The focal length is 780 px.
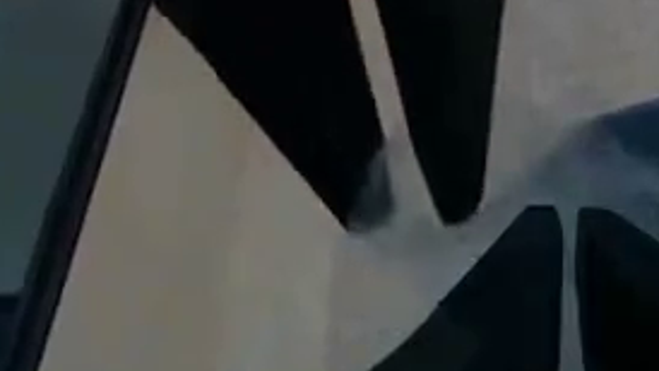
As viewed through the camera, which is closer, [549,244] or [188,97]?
[549,244]

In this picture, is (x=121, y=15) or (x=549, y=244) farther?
(x=121, y=15)

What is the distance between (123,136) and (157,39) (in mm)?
70

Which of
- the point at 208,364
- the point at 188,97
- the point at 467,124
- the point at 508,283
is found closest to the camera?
the point at 508,283

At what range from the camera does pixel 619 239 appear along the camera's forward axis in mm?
87

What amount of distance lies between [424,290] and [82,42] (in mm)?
288

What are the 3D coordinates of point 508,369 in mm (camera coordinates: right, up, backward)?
(14, -14, -62)

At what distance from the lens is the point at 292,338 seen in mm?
305

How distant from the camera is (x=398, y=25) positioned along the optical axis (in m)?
0.121

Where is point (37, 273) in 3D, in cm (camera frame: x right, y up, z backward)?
(-12.4, -3.7, -37.9)

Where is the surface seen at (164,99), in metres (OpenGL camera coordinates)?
(-0.081, 0.044, -0.419)

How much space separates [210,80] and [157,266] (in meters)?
0.107

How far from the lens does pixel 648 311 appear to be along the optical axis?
69 mm

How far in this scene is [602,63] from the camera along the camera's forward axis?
32.1 cm

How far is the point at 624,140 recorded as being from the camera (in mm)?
178

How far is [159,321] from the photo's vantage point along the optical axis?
33.5cm

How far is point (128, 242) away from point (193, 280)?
44 millimetres

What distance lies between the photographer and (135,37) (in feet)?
1.516

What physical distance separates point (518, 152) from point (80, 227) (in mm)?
203

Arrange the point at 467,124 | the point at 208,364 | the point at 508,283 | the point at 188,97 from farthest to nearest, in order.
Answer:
the point at 188,97 → the point at 208,364 → the point at 467,124 → the point at 508,283

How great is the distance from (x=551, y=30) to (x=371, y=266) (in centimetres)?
13.6

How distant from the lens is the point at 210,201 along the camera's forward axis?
36.5 centimetres

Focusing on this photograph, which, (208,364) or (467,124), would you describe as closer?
(467,124)
